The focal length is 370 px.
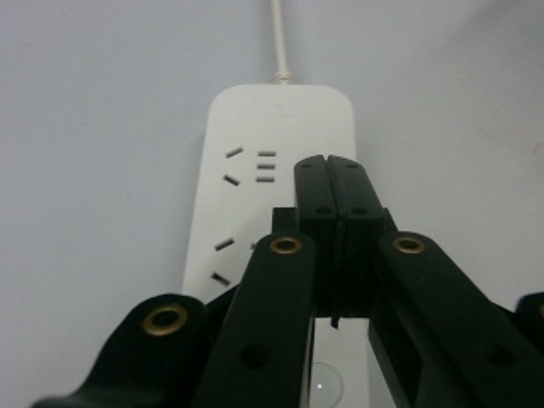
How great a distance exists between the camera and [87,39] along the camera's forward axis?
0.244 m

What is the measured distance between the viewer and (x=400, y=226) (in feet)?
0.578

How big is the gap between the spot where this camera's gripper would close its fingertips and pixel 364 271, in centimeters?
3.4

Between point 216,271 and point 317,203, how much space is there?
2.76 inches

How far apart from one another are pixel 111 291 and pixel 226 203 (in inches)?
2.75

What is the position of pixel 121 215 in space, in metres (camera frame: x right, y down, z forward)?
(-0.074, 0.005, 0.189)

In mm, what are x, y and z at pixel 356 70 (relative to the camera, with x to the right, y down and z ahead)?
(51, -81, 220)

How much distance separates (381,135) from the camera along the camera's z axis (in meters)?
0.199

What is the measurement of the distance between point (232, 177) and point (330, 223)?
85 millimetres

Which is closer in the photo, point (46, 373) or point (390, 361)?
point (390, 361)

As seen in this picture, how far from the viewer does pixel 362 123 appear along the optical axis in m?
0.203

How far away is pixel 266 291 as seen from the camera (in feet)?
0.208

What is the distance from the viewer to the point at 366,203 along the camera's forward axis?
3.34 inches

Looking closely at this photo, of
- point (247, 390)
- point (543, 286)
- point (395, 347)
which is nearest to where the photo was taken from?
point (247, 390)

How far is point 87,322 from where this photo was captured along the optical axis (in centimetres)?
16.8

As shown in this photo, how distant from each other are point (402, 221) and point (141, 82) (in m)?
0.170

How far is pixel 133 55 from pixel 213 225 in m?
0.147

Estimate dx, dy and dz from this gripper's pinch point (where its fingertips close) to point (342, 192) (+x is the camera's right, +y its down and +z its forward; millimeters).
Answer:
(-1, -5, -21)

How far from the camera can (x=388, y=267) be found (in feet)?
0.220

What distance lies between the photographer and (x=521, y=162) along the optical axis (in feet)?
0.611

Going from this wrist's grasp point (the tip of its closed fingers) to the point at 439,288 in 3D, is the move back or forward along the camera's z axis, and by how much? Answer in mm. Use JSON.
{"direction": "back", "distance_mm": 50}

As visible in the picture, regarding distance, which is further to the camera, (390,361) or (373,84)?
(373,84)

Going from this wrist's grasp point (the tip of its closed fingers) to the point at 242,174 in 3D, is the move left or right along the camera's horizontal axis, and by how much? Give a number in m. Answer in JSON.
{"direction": "left", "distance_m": 0.031}

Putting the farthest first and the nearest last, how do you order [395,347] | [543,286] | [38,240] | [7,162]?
[7,162], [38,240], [543,286], [395,347]

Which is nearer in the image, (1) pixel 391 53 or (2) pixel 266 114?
(2) pixel 266 114

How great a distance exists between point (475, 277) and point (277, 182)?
0.332 ft

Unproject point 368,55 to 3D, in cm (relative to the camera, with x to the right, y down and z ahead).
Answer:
(6.0, -9.2, 22.5)
